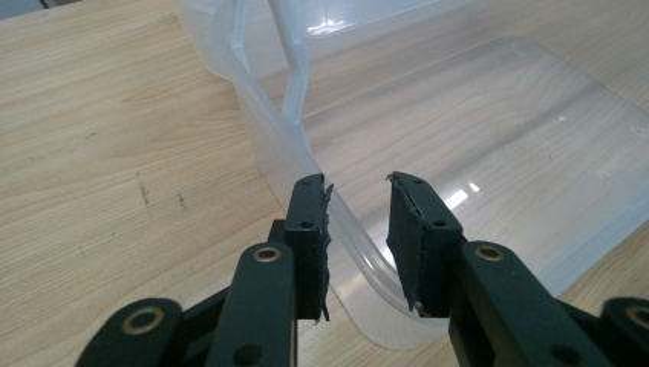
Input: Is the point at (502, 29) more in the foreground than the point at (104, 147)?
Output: No
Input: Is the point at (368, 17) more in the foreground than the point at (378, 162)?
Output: No
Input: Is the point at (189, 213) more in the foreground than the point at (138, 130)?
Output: Yes
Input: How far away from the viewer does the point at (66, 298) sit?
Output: Approx. 7.3 inches
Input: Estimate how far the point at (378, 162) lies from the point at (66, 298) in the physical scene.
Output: Approx. 8.2 inches
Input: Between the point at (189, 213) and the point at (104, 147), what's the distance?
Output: Approx. 3.6 inches
